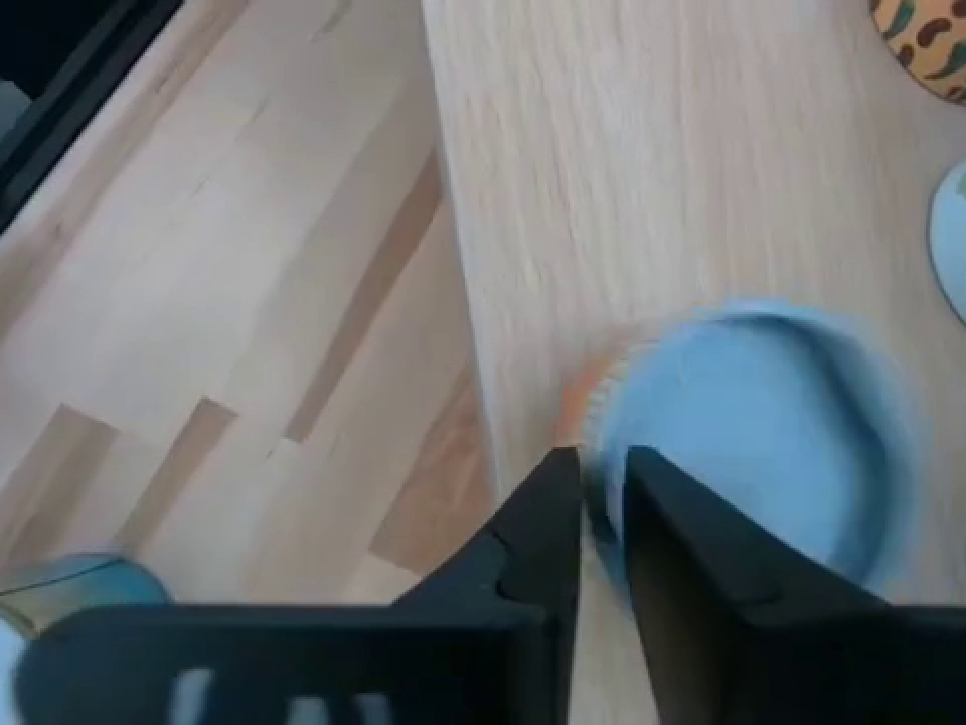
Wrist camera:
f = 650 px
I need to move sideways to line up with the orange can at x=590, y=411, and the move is 0.3 centimeters to the left.
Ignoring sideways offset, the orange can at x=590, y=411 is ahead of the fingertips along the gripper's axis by 1.1 centimeters.
